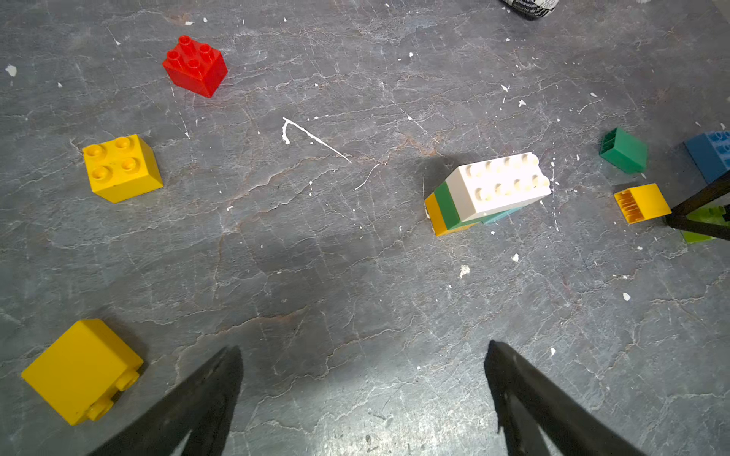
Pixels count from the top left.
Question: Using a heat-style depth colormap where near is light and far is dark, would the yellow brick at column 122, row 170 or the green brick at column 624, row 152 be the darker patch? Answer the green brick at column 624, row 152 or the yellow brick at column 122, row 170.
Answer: the green brick

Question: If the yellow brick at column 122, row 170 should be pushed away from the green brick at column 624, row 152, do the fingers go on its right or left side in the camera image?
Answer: right

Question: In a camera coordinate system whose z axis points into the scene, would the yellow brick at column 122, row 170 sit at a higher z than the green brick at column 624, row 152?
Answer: no

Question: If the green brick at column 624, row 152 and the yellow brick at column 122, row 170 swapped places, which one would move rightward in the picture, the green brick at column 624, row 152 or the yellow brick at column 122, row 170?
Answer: the yellow brick

